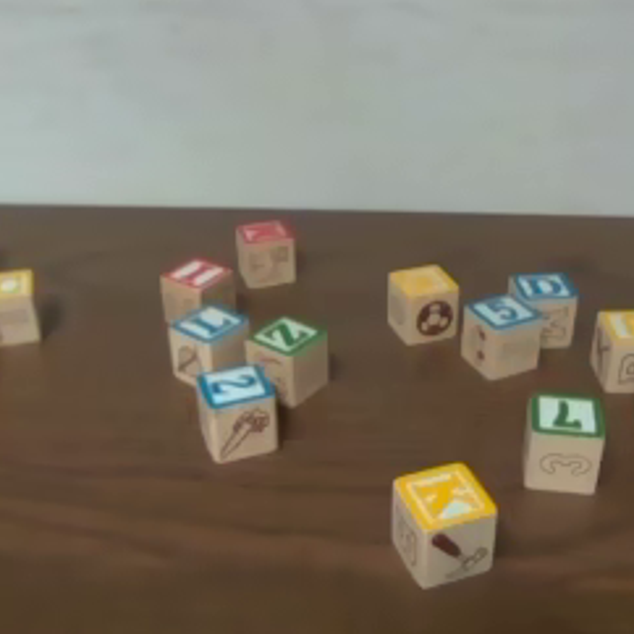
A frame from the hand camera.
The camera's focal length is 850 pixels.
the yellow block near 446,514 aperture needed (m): 0.041
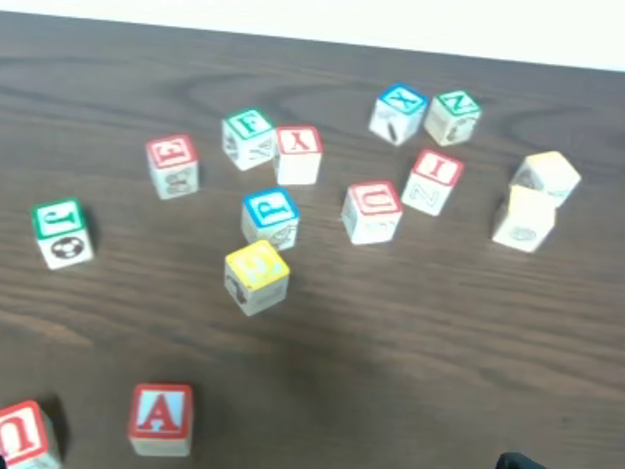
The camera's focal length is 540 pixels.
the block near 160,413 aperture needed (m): 0.031
